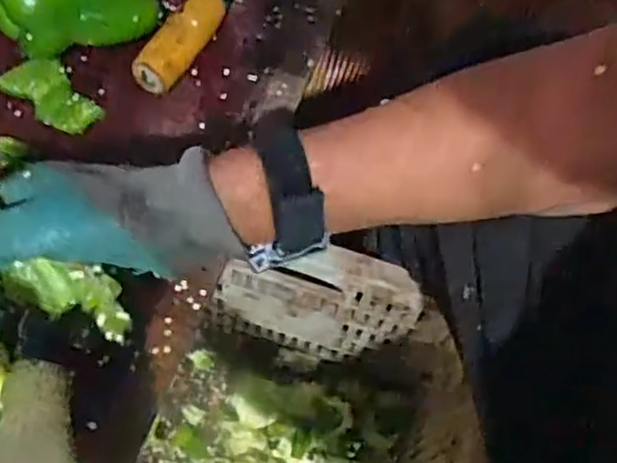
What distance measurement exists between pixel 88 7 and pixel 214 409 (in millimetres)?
422

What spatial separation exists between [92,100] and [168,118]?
2.13 inches

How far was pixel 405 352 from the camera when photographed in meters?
0.64

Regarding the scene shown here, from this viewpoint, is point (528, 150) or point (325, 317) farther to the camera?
point (325, 317)

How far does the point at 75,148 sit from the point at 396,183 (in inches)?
9.70

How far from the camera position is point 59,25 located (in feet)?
1.54

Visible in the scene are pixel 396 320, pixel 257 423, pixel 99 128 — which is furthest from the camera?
pixel 257 423

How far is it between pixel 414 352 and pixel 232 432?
0.698 feet

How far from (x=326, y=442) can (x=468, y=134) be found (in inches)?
18.31

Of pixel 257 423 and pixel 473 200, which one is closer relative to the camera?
pixel 473 200

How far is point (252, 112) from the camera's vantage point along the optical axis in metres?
0.51

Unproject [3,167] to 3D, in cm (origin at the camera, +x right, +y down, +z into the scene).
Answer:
(-20.0, -4.1, 45.0)

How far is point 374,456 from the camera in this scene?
27.56 inches

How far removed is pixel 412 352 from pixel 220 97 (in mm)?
293

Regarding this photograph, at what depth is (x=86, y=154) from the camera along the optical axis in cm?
47.2

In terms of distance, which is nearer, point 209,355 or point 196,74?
point 196,74

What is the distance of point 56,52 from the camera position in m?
0.48

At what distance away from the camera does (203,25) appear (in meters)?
0.49

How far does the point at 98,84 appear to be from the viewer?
49.8cm

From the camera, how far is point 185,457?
70.5 cm

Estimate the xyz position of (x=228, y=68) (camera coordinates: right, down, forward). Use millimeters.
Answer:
(-59, -117, 521)

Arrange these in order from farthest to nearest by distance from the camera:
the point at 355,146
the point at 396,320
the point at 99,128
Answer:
the point at 396,320
the point at 99,128
the point at 355,146

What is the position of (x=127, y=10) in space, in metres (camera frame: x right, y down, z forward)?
(-0.122, -0.147, 0.478)
